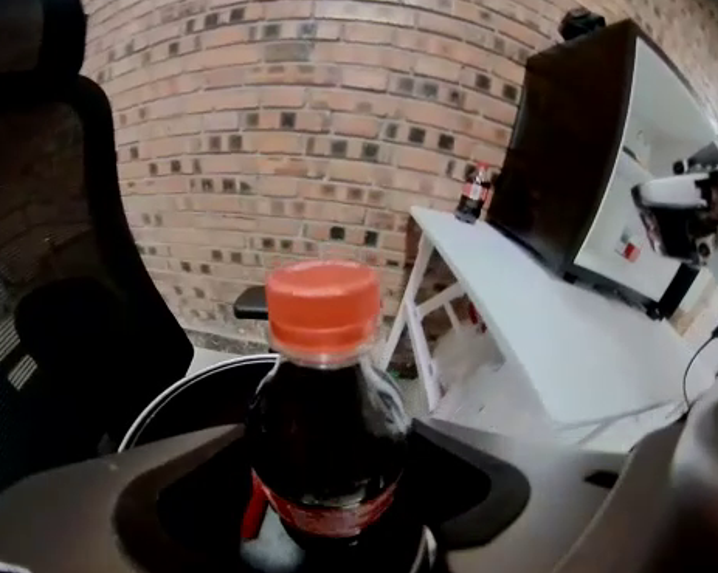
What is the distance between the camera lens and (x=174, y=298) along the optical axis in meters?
0.768

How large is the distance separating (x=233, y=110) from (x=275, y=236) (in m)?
0.371

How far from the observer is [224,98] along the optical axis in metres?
0.460

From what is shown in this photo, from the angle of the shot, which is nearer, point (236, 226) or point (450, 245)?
point (450, 245)

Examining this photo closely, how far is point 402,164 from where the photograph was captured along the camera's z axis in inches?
22.93

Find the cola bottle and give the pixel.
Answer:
(326, 415)

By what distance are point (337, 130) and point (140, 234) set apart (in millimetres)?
761

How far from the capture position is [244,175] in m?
0.573

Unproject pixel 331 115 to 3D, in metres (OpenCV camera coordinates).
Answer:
(-0.056, -0.426, 0.513)

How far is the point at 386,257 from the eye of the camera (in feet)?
2.375

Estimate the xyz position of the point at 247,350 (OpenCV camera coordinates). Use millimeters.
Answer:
(-487, 282, 923)

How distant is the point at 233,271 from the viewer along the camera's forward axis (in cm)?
72.7

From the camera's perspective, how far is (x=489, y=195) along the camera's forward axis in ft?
2.015

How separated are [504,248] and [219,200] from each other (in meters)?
0.746

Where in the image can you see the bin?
(168, 401)

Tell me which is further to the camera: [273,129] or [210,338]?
[210,338]

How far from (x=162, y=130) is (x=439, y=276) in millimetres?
969

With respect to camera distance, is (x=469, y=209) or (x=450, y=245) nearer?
(x=450, y=245)

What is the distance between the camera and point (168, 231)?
0.631 metres
